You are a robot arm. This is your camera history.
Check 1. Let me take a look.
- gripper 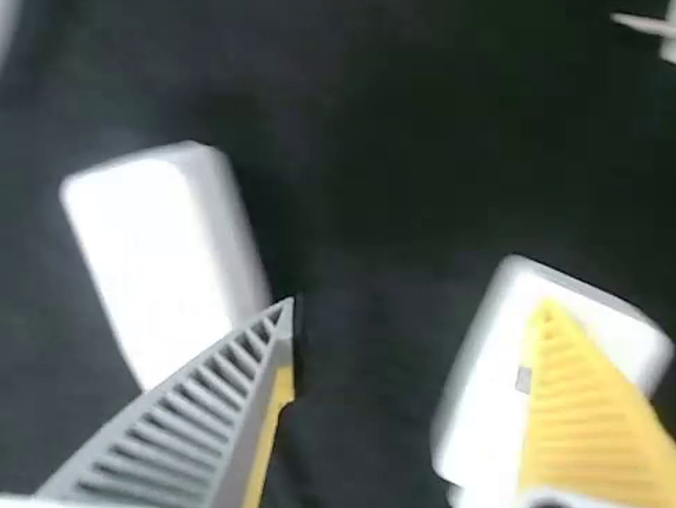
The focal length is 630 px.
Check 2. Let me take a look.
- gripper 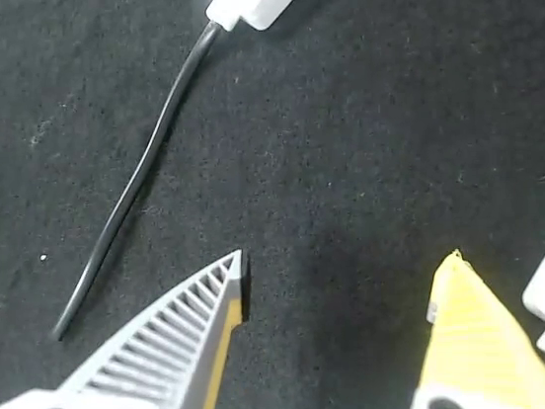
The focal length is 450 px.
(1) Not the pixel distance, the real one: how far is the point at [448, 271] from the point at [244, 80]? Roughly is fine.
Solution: roughly 10 cm
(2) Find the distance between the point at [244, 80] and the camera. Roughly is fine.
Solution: roughly 17 cm
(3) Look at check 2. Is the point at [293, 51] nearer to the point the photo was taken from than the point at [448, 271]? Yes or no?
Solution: no
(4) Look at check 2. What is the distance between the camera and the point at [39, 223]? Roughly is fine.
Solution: roughly 19 cm
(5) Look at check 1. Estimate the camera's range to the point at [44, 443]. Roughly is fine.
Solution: roughly 16 cm
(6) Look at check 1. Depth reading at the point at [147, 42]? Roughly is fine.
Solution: roughly 13 cm
